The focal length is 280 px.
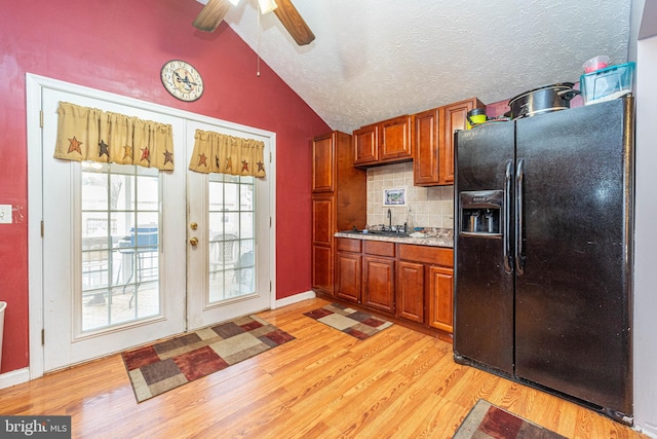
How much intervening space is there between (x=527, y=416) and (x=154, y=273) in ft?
9.58

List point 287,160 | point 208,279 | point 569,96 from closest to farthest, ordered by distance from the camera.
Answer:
point 569,96 → point 208,279 → point 287,160

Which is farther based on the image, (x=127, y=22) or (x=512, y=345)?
(x=127, y=22)

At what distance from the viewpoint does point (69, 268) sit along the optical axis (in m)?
2.08

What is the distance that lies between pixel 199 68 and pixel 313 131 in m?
1.51

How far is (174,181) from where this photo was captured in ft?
8.44

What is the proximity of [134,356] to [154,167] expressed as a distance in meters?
1.57

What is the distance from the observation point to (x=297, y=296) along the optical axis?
359 cm

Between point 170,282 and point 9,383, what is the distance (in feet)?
3.64

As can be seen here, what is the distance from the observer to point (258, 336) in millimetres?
2605

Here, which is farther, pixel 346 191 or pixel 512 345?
pixel 346 191

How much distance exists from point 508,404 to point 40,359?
3.15 metres

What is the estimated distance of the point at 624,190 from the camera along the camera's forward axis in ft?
4.91

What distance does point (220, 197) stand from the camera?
2.89 meters

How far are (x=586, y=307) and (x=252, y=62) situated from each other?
361cm

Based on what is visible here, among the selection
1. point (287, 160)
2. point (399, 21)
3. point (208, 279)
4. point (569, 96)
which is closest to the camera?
point (569, 96)

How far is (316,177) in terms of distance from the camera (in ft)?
12.0

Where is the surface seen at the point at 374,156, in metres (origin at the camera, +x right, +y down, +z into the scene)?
(0.55, -0.76, 3.37)

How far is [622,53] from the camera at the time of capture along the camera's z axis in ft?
6.85

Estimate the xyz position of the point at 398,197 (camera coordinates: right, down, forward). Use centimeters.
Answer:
(90, -27, 355)

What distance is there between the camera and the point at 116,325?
2307mm

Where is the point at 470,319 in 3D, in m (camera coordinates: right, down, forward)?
(1.06, 0.74, 2.07)
